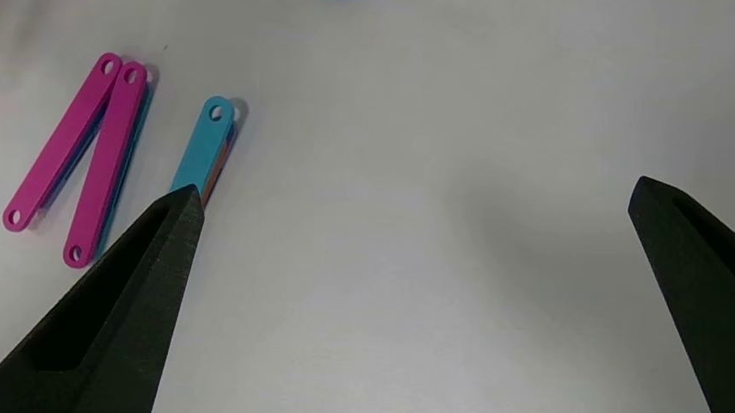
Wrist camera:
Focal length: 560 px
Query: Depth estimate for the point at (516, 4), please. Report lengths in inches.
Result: 11.4
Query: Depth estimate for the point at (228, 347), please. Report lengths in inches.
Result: 11.9
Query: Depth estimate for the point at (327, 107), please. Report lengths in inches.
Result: 12.2
